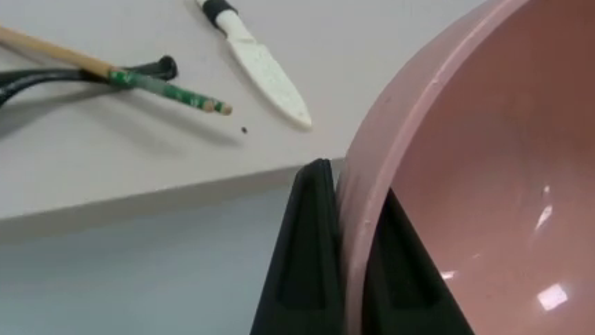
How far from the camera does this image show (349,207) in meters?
0.093

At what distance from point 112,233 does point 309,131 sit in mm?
138

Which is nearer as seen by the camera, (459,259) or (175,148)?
(459,259)

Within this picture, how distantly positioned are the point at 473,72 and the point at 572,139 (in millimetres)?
52

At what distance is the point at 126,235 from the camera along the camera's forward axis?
270 mm

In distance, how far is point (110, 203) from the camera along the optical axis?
23.7 cm

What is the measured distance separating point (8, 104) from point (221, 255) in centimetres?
16.3

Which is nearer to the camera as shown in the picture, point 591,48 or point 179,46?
point 591,48

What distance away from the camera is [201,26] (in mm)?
406

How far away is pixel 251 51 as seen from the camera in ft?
1.191

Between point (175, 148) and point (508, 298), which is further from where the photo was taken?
point (175, 148)

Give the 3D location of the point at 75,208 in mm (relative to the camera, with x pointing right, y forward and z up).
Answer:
(-112, 230, -21)

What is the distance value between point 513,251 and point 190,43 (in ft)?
1.002

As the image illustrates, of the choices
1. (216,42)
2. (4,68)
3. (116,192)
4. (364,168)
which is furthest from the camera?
(216,42)

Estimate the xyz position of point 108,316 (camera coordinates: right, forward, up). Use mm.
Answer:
(-134, 315, -106)

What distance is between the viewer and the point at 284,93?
1.076 feet

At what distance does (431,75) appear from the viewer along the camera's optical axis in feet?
0.286

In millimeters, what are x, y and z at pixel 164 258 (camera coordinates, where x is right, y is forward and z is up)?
(-89, 300, -61)

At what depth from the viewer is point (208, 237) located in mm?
305

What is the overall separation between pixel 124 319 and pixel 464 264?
0.264 m

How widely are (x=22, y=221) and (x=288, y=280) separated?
0.194 m

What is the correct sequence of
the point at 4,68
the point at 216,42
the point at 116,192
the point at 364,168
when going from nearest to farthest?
the point at 364,168 → the point at 116,192 → the point at 4,68 → the point at 216,42

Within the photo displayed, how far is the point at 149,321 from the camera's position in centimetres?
34.1
